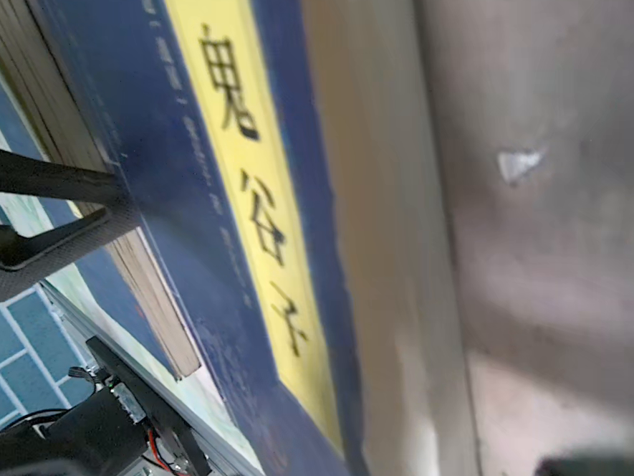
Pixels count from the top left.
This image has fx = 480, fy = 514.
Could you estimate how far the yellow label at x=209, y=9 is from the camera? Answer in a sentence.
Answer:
The yellow label at x=209, y=9 lies at roughly 6.5 cm from the camera.
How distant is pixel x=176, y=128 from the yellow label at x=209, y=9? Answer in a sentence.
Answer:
A string stretched from the yellow label at x=209, y=9 to pixel x=176, y=128 would measure 3.2 cm.
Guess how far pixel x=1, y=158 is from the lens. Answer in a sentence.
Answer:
The distance from the camera to pixel x=1, y=158 comes out to 14.7 cm.
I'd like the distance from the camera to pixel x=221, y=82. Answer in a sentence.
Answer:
Seen from the camera, pixel x=221, y=82 lies at a depth of 7.0 cm.
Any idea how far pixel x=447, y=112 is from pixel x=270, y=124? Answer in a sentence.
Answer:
Between pixel x=447, y=112 and pixel x=270, y=124, the distance is 2.5 cm.
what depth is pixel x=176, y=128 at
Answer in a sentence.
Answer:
The distance from the camera to pixel x=176, y=128 is 9.3 cm.
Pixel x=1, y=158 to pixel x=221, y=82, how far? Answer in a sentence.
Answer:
The real-world distance between pixel x=1, y=158 and pixel x=221, y=82 is approximately 10.7 cm.
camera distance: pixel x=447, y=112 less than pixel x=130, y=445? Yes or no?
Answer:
Yes
